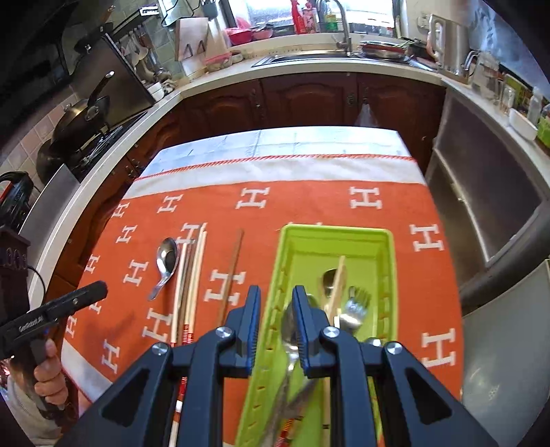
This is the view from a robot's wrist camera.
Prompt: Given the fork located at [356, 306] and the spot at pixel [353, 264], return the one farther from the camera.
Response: spot at pixel [353, 264]

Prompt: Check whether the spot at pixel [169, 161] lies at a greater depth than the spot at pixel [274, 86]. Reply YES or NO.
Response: NO

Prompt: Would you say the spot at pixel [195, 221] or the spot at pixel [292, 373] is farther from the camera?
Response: spot at pixel [195, 221]

